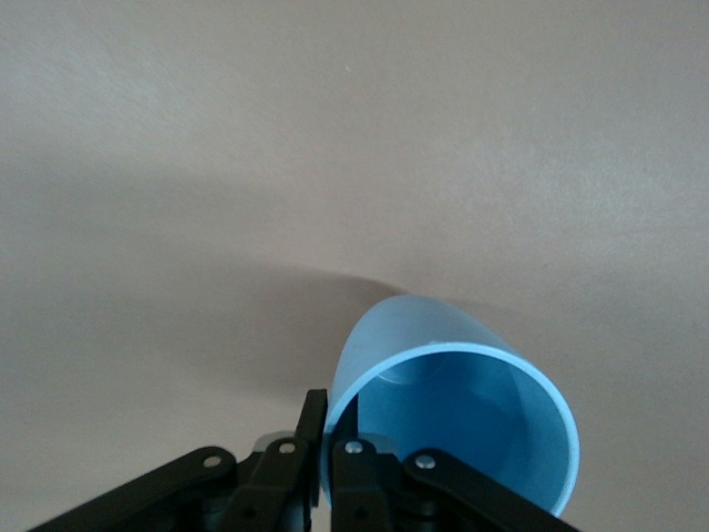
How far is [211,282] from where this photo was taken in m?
0.24

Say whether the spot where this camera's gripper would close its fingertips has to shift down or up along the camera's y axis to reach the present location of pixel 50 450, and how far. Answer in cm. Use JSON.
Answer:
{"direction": "down", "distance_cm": 4.5}

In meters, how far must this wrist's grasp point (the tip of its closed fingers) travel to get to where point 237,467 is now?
0.05

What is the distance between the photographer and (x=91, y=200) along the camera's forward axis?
0.23 meters

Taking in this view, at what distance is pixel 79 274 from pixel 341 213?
0.15m

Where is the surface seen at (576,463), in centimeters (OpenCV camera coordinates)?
(6.7, 5.9, 13.1)

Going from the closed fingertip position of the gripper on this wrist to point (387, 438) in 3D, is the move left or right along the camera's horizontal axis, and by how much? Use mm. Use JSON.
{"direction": "right", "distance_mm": 19}

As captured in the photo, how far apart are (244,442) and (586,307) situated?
21.3cm

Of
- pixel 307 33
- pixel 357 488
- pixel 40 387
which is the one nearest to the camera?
pixel 357 488

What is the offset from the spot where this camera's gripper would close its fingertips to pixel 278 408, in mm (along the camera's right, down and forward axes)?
(-36, 18, 85)

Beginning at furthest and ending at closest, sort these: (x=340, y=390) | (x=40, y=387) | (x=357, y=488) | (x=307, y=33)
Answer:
1. (x=40, y=387)
2. (x=307, y=33)
3. (x=340, y=390)
4. (x=357, y=488)

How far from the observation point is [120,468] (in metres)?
0.26

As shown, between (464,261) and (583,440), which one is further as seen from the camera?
(583,440)

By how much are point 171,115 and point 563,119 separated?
20.3 centimetres

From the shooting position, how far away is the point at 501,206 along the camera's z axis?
9.06 inches

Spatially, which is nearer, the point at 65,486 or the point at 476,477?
the point at 476,477

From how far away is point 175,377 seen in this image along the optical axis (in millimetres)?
246

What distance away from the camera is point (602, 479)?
10.37 inches

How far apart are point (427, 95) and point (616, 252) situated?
13.4 cm

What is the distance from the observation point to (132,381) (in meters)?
0.25

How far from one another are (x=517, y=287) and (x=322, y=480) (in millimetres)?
159

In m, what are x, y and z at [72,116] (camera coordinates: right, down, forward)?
(-0.147, -0.079, 0.220)

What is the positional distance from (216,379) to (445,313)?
13.9cm

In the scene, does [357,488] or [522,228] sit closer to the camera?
[357,488]

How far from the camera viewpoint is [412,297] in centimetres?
22.8

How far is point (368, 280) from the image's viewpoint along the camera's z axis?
0.24m

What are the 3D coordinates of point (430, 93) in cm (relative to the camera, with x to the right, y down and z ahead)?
(3.7, -9.1, 21.9)
